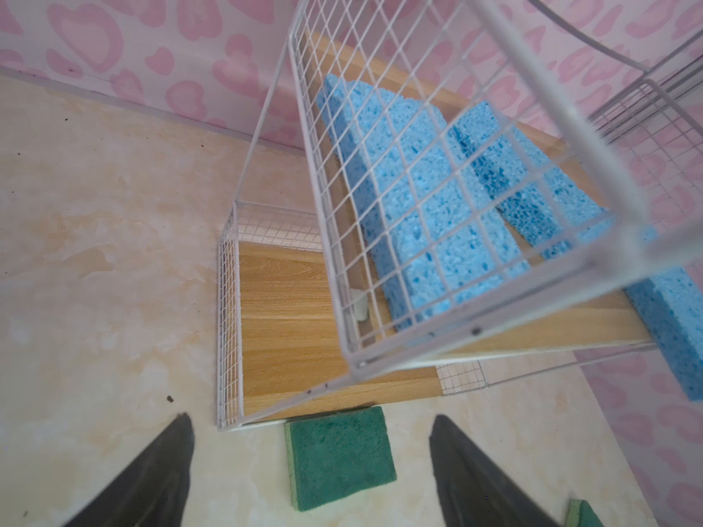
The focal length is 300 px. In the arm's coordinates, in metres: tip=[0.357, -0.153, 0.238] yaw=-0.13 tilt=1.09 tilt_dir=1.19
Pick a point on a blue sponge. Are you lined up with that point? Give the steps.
Blue sponge: pixel (363, 143)
Where the gripper would land if it went straight down: (204, 451)
Offset right in the picture ≈ 0.008 m
Offset up in the picture ≈ 0.097 m
Picture right, in the arm's axes = (cos(yaw), sin(yaw)) = (cos(-0.13), sin(-0.13)) = (0.992, -0.130)
Picture up, in the arm's axes = (-sin(yaw), cos(yaw)) = (0.130, 0.992)
Move = offset right × picture right + offset up × picture up = 0.008 × (0.992, -0.130) + 0.097 × (0.130, 0.992) = (0.021, 0.095) m
Target = tip + move = (0.357, -0.153) + (0.021, 0.095) = (0.378, -0.058) m
Length of the move = √(0.021² + 0.095²) = 0.097 m
Lined up (within 0.02 m)? 0.097 ≥ 0.02, so no
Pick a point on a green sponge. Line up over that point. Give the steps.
Green sponge: pixel (339, 447)
Where the gripper would land if it went straight down: (204, 451)
Offset right in the picture ≈ 0.132 m
Offset up in the picture ≈ 0.004 m
Picture right, in the arm's axes = (cos(yaw), sin(yaw)) = (cos(-0.13), sin(-0.13)) = (0.992, -0.130)
Picture up, in the arm's axes = (-sin(yaw), cos(yaw)) = (0.130, 0.992)
Move = offset right × picture right + offset up × picture up = 0.132 × (0.992, -0.130) + 0.004 × (0.130, 0.992) = (0.131, -0.013) m
Target = tip + move = (0.357, -0.153) + (0.131, -0.013) = (0.488, -0.166) m
Length of the move = √(0.131² + (-0.013)²) = 0.132 m
Lined up before moving (within 0.02 m)? 0.132 ≥ 0.02, so no
